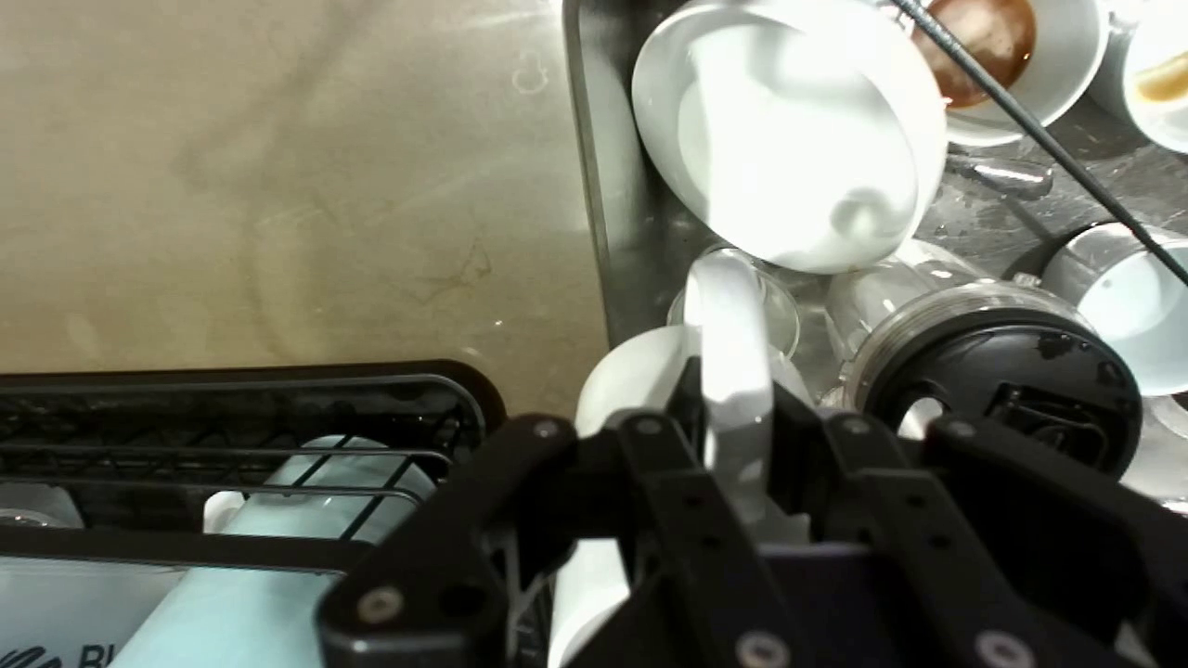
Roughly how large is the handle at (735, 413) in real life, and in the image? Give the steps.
Physical size ≈ 6.4 cm
Opposite edges: (713, 252), (751, 522)
Size in the image = √((751 - 713)² + (522 - 252)²) = 273 px
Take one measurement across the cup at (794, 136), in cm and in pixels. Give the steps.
Physical size ≈ 15.5 cm
Opposite edges: (640, 136), (944, 136)
Size in the image = 944 - 640 = 304 px
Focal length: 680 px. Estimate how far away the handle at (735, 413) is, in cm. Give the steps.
Depth = focal length · physical size / size in the image = 680 · 6.4 / 273 = 15.9 cm
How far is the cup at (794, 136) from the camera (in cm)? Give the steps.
Depth = focal length · physical size / size in the image = 680 · 15.5 / 304 = 34.7 cm
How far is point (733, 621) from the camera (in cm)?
7.1
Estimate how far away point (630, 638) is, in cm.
8.0
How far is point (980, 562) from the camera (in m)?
0.081
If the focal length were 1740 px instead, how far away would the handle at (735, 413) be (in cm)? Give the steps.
Depth = focal length · physical size / size in the image = 1740 · 6.4 / 273 = 40.8 cm
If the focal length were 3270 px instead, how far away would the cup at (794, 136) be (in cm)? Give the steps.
Depth = focal length · physical size / size in the image = 3270 · 15.5 / 304 = 166.7 cm
